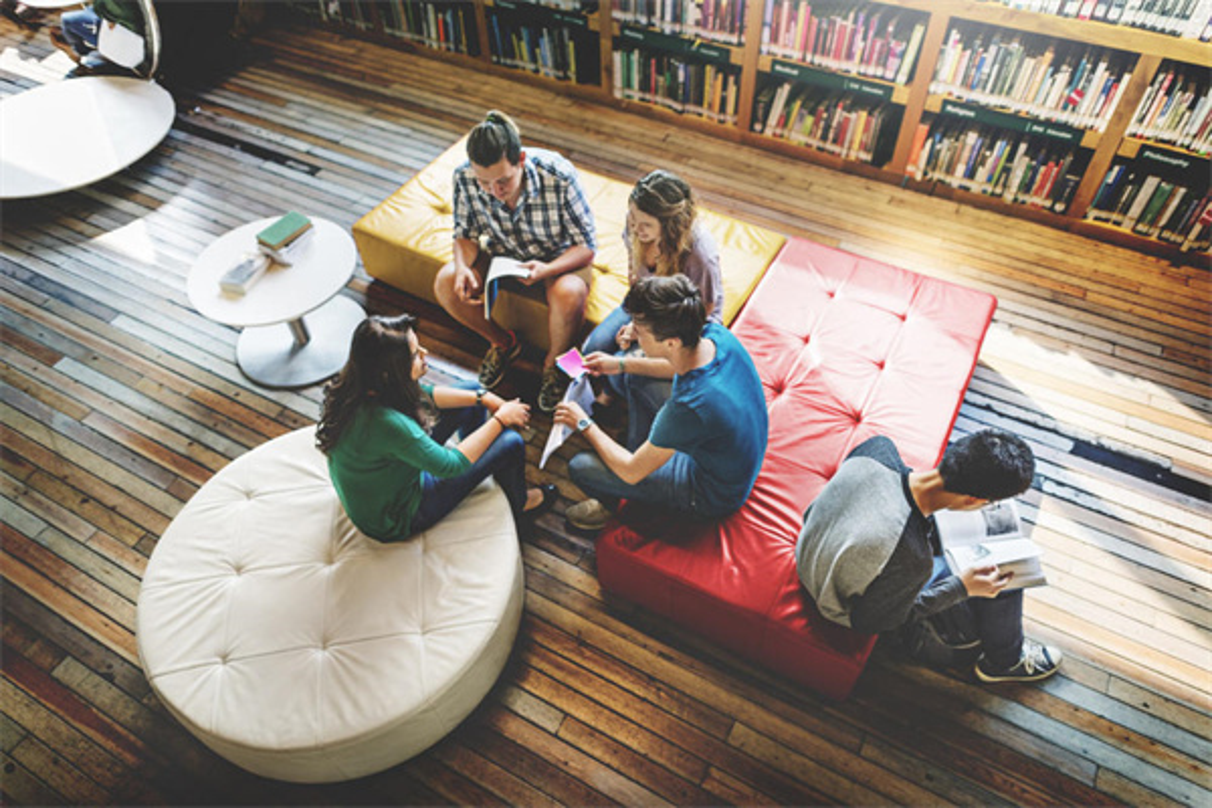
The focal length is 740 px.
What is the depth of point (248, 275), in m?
3.06
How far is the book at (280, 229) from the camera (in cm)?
317.2
